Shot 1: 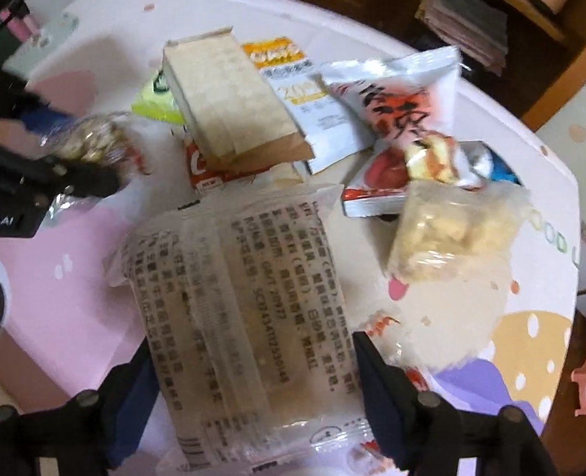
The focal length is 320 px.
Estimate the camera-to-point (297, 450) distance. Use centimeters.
8.7
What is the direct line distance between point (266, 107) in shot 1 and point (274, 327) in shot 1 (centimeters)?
13.4
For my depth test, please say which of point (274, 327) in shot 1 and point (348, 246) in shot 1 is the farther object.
point (348, 246) in shot 1
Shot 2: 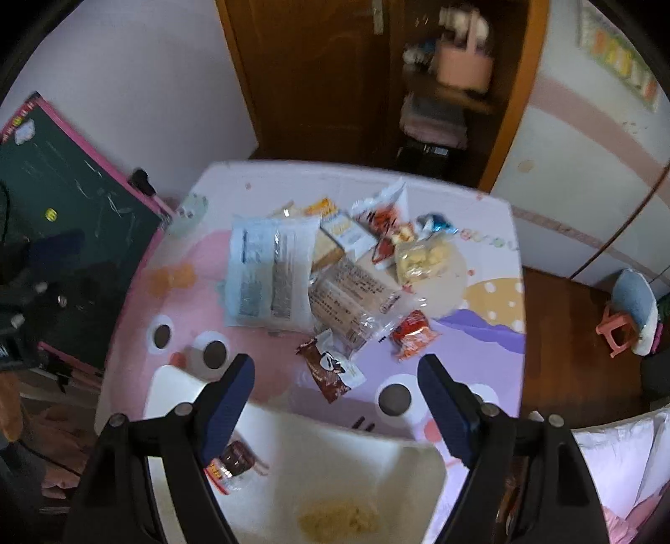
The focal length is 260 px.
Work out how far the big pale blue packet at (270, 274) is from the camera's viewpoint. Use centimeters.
30.0
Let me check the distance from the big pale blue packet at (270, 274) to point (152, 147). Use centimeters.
96.3
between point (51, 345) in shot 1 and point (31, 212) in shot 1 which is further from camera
point (51, 345) in shot 1
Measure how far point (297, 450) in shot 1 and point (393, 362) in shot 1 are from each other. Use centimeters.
9.3
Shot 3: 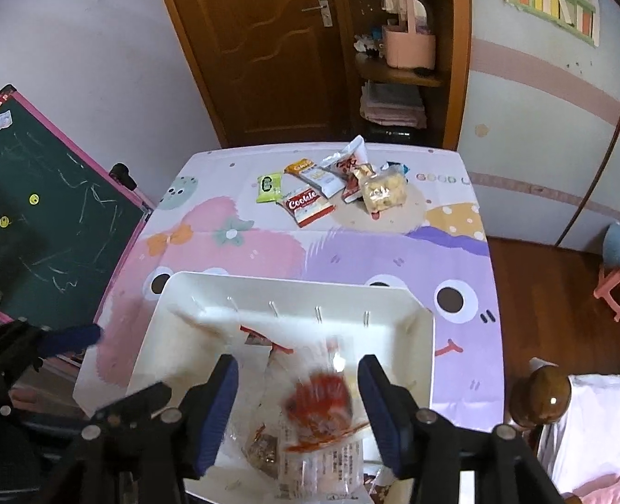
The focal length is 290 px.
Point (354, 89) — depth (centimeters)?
131.3
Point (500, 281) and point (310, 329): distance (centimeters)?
109.4
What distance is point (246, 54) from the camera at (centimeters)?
122.2
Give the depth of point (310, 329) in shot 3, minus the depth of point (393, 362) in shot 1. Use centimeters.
18.4
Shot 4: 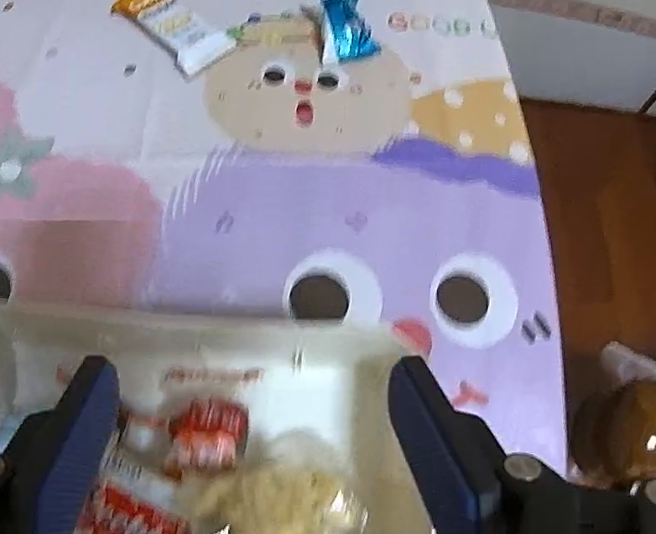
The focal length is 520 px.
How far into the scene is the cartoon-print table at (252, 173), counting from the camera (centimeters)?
36.3
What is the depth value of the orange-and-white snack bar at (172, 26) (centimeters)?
38.6
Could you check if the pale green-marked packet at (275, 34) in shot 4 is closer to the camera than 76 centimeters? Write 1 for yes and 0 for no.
1
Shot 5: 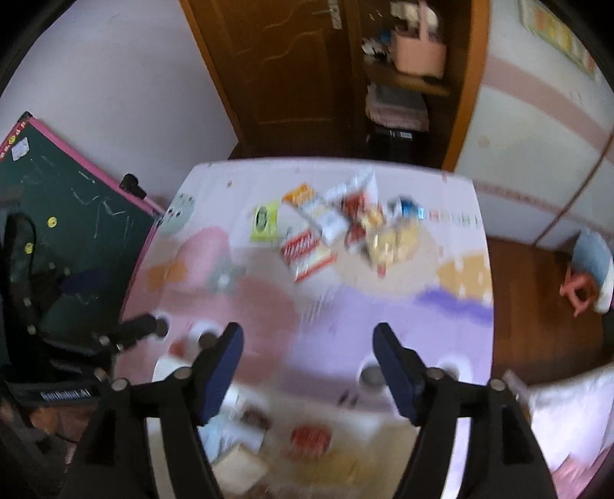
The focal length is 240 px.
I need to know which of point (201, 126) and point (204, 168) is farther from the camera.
point (201, 126)
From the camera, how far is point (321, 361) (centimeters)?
28.4
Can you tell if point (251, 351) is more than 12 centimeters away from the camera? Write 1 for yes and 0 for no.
1
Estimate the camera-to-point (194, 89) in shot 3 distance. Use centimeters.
135.8
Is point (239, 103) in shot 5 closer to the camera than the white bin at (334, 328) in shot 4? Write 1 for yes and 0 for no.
0
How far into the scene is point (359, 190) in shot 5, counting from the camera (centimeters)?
32.1
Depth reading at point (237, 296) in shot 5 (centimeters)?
34.2
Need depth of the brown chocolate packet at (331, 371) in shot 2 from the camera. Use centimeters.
28.9
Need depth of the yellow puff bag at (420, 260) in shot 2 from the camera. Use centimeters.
30.5
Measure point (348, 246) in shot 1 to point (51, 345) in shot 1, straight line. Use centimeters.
18.9
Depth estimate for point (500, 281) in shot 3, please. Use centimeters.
104.5
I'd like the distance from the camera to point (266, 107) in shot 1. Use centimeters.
17.6
